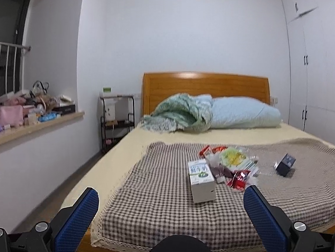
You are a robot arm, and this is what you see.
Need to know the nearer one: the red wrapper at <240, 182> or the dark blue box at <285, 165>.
Pretty sure it's the red wrapper.
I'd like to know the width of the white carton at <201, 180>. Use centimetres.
Approximately 7.8 cm.
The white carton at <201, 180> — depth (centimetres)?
It's 51.9 cm away.
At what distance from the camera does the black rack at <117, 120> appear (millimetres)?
The black rack at <117, 120> sits about 2156 mm away.
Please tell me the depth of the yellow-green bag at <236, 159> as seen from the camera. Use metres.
0.701 m, roughly.
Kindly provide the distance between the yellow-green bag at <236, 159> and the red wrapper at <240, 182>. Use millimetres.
~135 mm
